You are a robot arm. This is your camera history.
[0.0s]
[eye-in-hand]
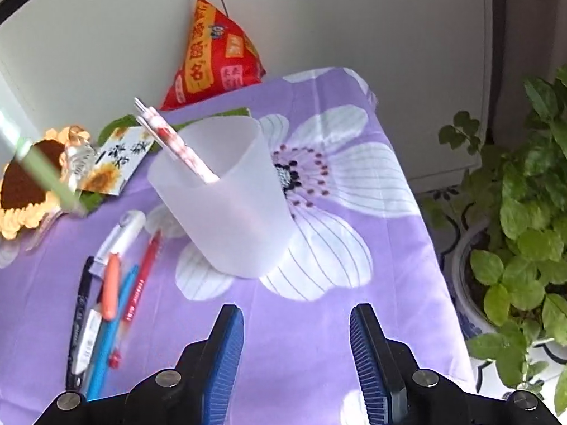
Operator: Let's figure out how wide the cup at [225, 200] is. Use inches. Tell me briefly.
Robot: Something like 2.8 inches.
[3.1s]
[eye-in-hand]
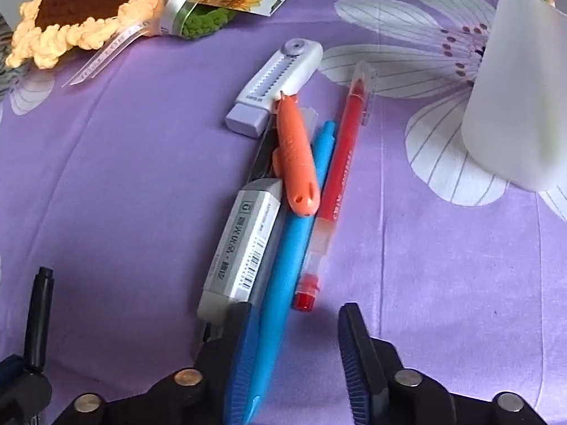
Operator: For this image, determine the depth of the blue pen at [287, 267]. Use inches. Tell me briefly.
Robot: Looks like 5.3 inches.
